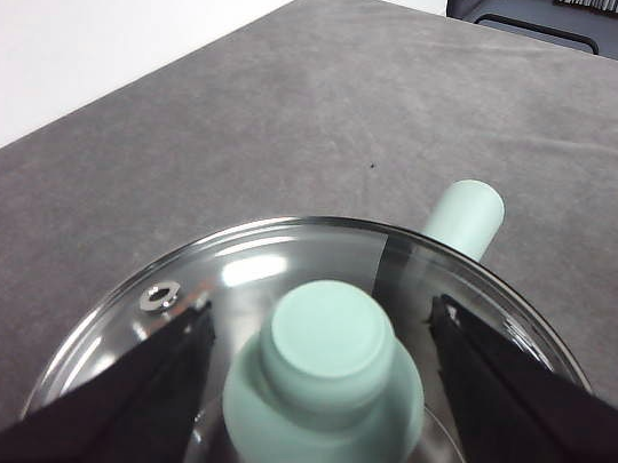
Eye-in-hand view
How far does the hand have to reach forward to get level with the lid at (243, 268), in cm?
6.7 cm.
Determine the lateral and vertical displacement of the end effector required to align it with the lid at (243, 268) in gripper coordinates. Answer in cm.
Left 3.1 cm, then down 2.5 cm.
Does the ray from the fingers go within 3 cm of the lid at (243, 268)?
No.
